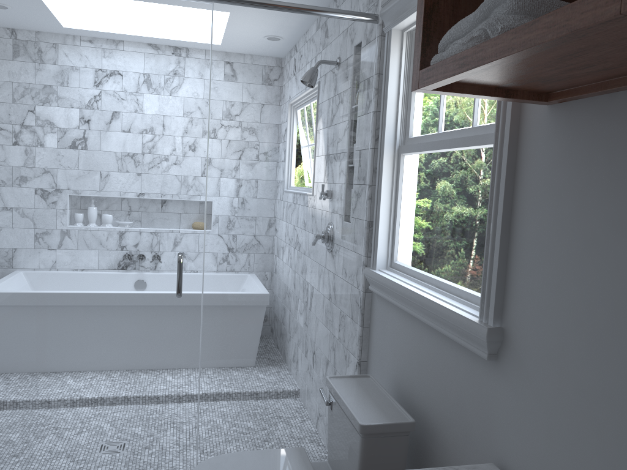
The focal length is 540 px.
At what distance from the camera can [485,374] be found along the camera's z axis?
1542 millimetres

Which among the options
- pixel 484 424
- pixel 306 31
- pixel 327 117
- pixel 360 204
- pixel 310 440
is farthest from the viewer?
pixel 306 31

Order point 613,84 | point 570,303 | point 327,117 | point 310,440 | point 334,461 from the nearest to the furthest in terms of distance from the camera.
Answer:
1. point 613,84
2. point 570,303
3. point 334,461
4. point 310,440
5. point 327,117

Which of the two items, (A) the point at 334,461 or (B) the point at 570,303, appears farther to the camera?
(A) the point at 334,461

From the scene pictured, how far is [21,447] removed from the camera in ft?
13.2

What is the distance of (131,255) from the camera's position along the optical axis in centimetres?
598

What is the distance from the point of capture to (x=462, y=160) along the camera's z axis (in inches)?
502

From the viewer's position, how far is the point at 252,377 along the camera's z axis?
5325 millimetres

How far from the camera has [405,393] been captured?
6.81 feet

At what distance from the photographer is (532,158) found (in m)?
1.37

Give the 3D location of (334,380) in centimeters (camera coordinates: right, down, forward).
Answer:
(8, 58, 214)

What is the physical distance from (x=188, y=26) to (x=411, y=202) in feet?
13.5

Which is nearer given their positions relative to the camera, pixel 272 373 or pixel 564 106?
pixel 564 106

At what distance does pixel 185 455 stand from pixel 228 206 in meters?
3.15

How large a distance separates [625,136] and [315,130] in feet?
18.8

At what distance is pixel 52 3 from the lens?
6311mm

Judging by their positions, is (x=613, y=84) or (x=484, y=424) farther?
(x=484, y=424)

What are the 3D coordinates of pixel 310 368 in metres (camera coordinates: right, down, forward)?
(-0.03, 1.29, 5.25)

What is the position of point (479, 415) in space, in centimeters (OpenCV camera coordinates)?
(48, 52, 157)

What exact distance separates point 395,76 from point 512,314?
1.24 metres

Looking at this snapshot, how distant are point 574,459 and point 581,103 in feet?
2.58

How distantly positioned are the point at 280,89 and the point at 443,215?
6567mm

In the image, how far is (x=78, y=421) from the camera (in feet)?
14.1
